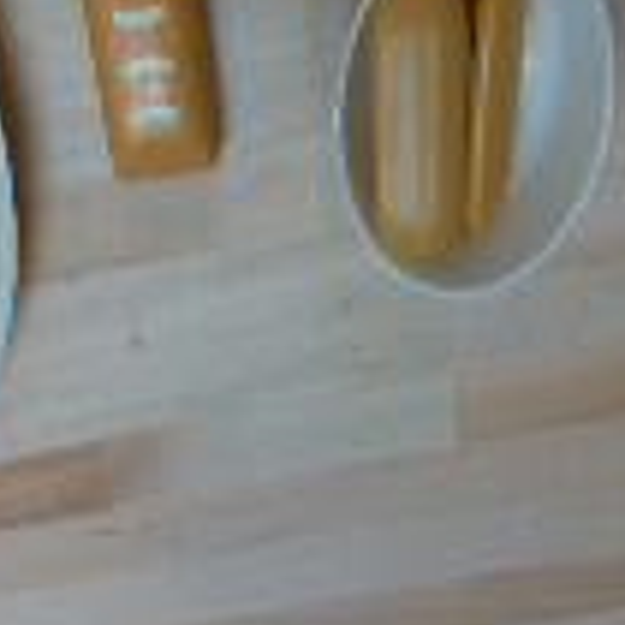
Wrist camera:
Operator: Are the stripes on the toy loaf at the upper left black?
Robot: No, they are whitish.
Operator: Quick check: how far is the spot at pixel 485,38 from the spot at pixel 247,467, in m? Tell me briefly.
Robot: Estimated: 0.214 m.
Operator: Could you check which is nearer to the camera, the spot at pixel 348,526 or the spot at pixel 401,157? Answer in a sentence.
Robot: The spot at pixel 401,157 is closer.
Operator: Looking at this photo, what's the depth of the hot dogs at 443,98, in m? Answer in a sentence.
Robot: The hot dogs at 443,98 sit about 0.295 m away.
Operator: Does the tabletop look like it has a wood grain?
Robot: Yes, the tabletop has a visible wood grain.
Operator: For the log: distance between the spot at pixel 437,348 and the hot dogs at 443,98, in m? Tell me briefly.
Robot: Approximately 0.119 m.
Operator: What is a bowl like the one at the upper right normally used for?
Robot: It is normally used for holding or serving food.
